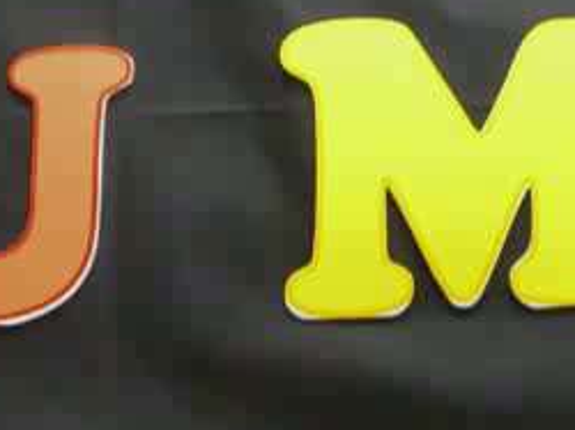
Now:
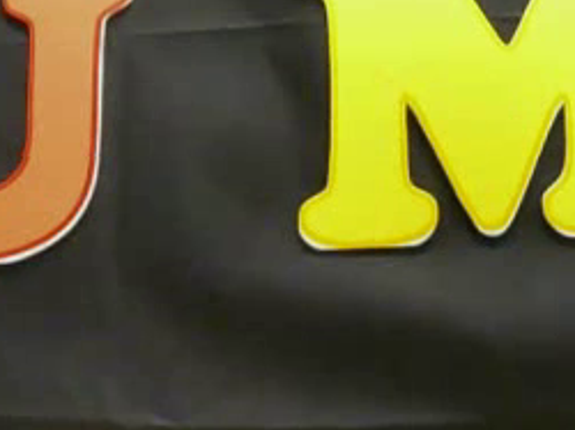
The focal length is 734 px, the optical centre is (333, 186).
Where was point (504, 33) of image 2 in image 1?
[477, 120]
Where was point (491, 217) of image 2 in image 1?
[462, 290]
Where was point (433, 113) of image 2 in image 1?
[411, 195]
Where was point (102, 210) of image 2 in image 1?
[101, 278]
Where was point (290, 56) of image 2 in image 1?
[279, 140]
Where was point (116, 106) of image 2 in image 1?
[115, 181]
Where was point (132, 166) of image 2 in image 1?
[129, 238]
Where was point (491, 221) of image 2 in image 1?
[462, 294]
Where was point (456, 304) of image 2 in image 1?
[429, 368]
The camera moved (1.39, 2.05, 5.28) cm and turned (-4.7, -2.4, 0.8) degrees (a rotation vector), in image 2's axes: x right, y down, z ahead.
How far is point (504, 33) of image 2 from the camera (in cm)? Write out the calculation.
Same point in image 1: (477, 120)
Lens distortion: too large to triangulate
Estimated depth ~ 60.2 cm
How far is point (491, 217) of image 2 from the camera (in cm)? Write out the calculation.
Same point in image 1: (462, 290)
Lens distortion: too large to triangulate
Estimated depth ~ 57.5 cm
